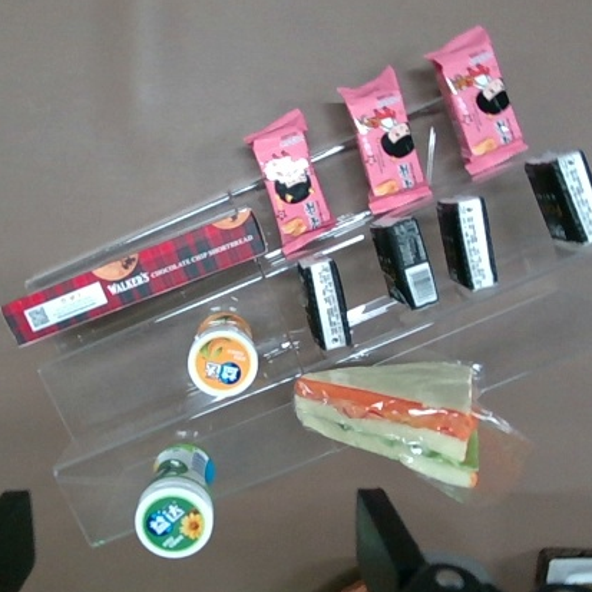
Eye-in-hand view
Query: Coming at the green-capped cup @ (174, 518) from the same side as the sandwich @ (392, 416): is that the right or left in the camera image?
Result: right
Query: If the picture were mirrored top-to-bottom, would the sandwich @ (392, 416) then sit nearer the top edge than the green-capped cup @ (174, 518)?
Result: no
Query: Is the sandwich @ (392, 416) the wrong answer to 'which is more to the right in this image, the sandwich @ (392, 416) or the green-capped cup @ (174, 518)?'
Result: no
